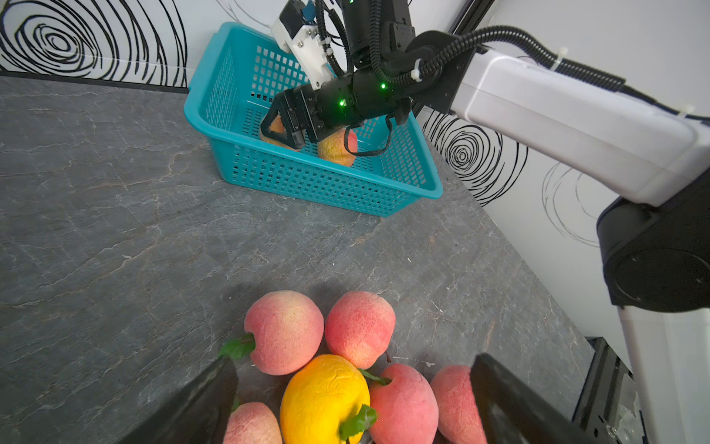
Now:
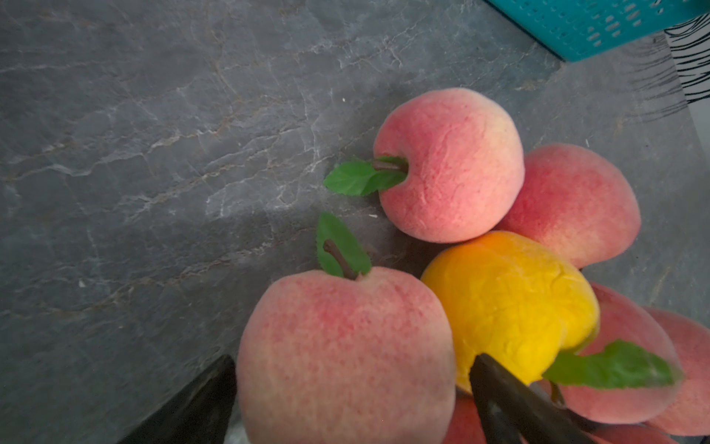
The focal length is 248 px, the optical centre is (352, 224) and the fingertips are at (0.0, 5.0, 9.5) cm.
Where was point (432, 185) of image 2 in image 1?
[263, 350]
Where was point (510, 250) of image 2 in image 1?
[315, 369]
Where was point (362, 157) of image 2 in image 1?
[237, 336]
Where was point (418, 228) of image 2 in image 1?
[268, 371]
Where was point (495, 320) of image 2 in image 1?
[300, 415]
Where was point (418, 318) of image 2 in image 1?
[241, 429]
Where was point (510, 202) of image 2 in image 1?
[310, 343]
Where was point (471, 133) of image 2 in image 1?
[276, 321]
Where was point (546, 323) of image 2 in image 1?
[322, 409]
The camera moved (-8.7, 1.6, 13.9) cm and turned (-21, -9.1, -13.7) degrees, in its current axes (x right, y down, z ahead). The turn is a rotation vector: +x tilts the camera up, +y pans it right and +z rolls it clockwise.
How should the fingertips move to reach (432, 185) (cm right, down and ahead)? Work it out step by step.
Same point in image 1: (263, 350)
Lens distortion: small
Without the rotation = (263, 350) rotated by (21, 9.1, 13.7) degrees = (298, 231)
Disparity in x = 298 - 432 = -134 px
Pixels from centre = 298 - 352 = -54 px
Depth = (focal length * move right - pixels from centre * move ahead) / disparity = (248 * (-8.7) - (-54) * 13.9) / (-134) = (-2157.6 - (-750.6)) / (-134) = -1407 / (-134) = 10.5 cm
Right of the camera = (x - centre x) * depth / focal length = (432 - 352) * 10.5 / 248 = 3.4 cm
Down from the camera = (y - centre y) * depth / focal length = (185 - 224) * 10.5 / 248 = -1.7 cm
Offset = (right, down, depth) - fingertips = (3.4, -1.7, 10.5) - (0.0, 5.0, 9.5) = (3.4, -6.7, 1.0) cm
Would the fingertips close on that exact spot? no
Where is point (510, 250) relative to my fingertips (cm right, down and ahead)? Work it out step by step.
Same point in image 1: (315, 369)
Lens distortion: small
Without the rotation = (315, 369) rotated by (21, 9.1, 13.7) degrees = (338, 258)
Disparity in x = 338 - 510 = -172 px
Pixels from centre = 338 - 352 = -14 px
Depth = (focal length * move right - pixels from centre * move ahead) / disparity = (248 * (-8.7) - (-14) * 13.9) / (-172) = (-2157.6 - (-194.6)) / (-172) = -1963 / (-172) = 11.4 cm
Right of the camera = (x - centre x) * depth / focal length = (510 - 352) * 11.4 / 248 = 7.3 cm
Down from the camera = (y - centre y) * depth / focal length = (250 - 224) * 11.4 / 248 = 1.2 cm
Offset = (right, down, depth) - fingertips = (7.3, 1.2, 11.4) - (0.0, 5.0, 9.5) = (7.3, -3.8, 1.9) cm
Would the fingertips close on that exact spot? no
